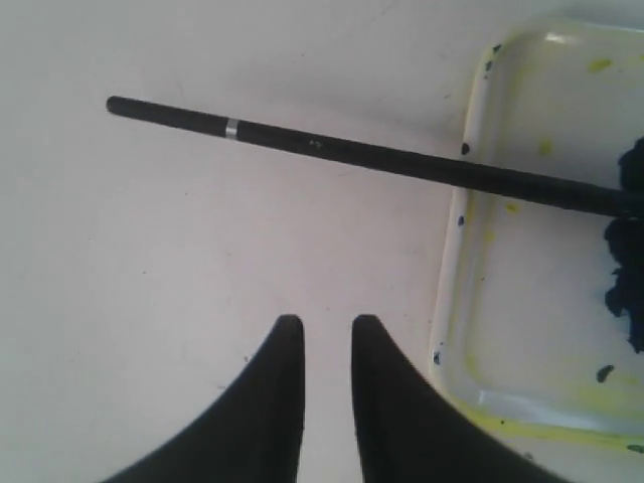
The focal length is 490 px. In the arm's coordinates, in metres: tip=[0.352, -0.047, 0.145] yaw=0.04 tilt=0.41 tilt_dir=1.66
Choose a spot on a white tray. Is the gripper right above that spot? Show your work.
White tray: at (524, 331)
Where the gripper would land: (329, 294)
Error right in the image ≈ 0.095 m
Error up in the image ≈ -0.017 m
Image right, in the arm's axes = (cos(yaw), sin(yaw)) = (cos(0.04), sin(0.04)) = (0.999, 0.040)
Image up, in the arm's axes = (-sin(yaw), cos(yaw)) = (-0.040, 0.999)
Move = error right × image right + error up × image up = 0.095 × (0.999, 0.040) + (-0.017) × (-0.040, 0.999) = (0.096, -0.013) m
Target = tip + move = (0.352, -0.047) + (0.096, -0.013) = (0.448, -0.060) m
Distance to move = √(0.096² + (-0.013)²) = 0.097 m
Lined up (within 0.02 m)? 0.097 ≥ 0.02, so no
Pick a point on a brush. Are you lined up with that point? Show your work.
Brush: at (537, 188)
Where the gripper would land: (329, 294)
Error right in the image ≈ 0.095 m
Error up in the image ≈ 0.051 m
Image right, in the arm's axes = (cos(yaw), sin(yaw)) = (cos(0.04), sin(0.04)) = (0.999, 0.040)
Image up, in the arm's axes = (-sin(yaw), cos(yaw)) = (-0.040, 0.999)
Move = error right × image right + error up × image up = 0.095 × (0.999, 0.040) + 0.051 × (-0.040, 0.999) = (0.093, 0.055) m
Target = tip + move = (0.352, -0.047) + (0.093, 0.055) = (0.445, 0.008) m
Distance to move = √(0.093² + 0.055²) = 0.108 m
Lined up (within 0.02 m)? 0.108 ≥ 0.02, so no
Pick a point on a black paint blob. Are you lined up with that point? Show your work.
Black paint blob: at (625, 233)
Where the gripper would land: (329, 294)
Error right in the image ≈ 0.143 m
Error up in the image ≈ 0.031 m
Image right, in the arm's axes = (cos(yaw), sin(yaw)) = (cos(0.04), sin(0.04)) = (0.999, 0.040)
Image up, in the arm's axes = (-sin(yaw), cos(yaw)) = (-0.040, 0.999)
Move = error right × image right + error up × image up = 0.143 × (0.999, 0.040) + 0.031 × (-0.040, 0.999) = (0.142, 0.037) m
Target = tip + move = (0.352, -0.047) + (0.142, 0.037) = (0.494, -0.010) m
Distance to move = √(0.142² + 0.037²) = 0.147 m
Lined up (within 0.02 m)? 0.147 ≥ 0.02, so no
